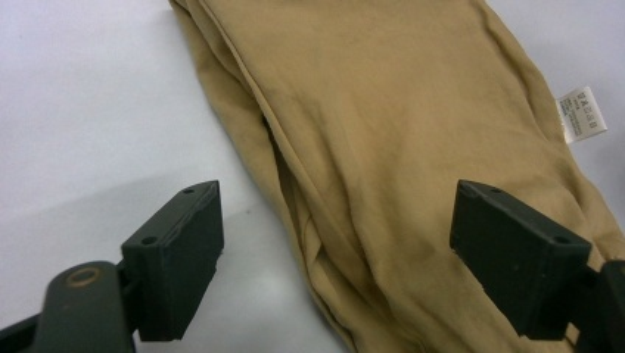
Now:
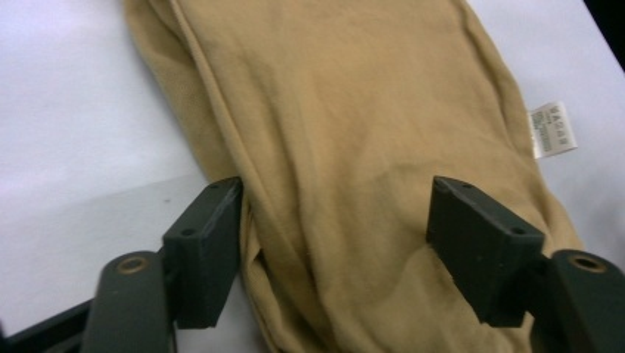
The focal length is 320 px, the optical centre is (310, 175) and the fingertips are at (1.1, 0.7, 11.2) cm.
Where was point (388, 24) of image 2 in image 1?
[412, 36]
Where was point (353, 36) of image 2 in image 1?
[382, 54]
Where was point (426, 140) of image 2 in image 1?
[457, 140]
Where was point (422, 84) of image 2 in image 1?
[448, 87]
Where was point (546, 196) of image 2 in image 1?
[578, 179]
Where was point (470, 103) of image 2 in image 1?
[498, 98]
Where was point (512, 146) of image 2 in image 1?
[542, 134]
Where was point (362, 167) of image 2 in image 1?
[401, 171]
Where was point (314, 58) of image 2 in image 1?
[352, 78]
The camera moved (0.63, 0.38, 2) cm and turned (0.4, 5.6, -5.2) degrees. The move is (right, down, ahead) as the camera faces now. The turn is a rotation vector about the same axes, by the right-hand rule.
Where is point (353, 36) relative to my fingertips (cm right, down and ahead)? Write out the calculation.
In image 1: (382, 54)
Lens distortion: small
Without the rotation = (382, 54) rotated by (-0.4, -5.6, 5.2) degrees = (360, 64)
Shift in y = 64 - 36 = 28 px
Pixels from centre = 64 - 175 = -111 px
Depth = (focal length * move down - pixels from centre * move ahead) / shift = (320 * 0.38 - (-111) * 2) / 28 = (121.6 - (-222)) / 28 = 343.6 / 28 = 12.3 cm
Right of the camera = (x - centre x) * depth / focal length = (353 - 310) * 12.3 / 320 = 1.7 cm
Down from the camera = (y - centre y) * depth / focal length = (36 - 175) * 12.3 / 320 = -5.3 cm
From the fingertips = (right, down, depth) - fingertips = (1.7, -5.3, 12.3) - (1.1, 0.7, 11.2) = (0.6, -6.0, 1.1) cm
Between the fingers? no
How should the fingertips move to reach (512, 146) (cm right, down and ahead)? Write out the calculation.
In image 1: (542, 134)
Lens distortion: small, but the point shifts too little to triangulate reliably
Depth: about 16.1 cm
Right of the camera = (x - centre x) * depth / focal length = (512 - 310) * 16.1 / 320 = 10.2 cm
Down from the camera = (y - centre y) * depth / focal length = (146 - 175) * 16.1 / 320 = -1.5 cm
From the fingertips = (right, down, depth) - fingertips = (10.2, -1.5, 16.1) - (1.1, 0.7, 11.2) = (9.1, -2.2, 4.9) cm
Between the fingers? no
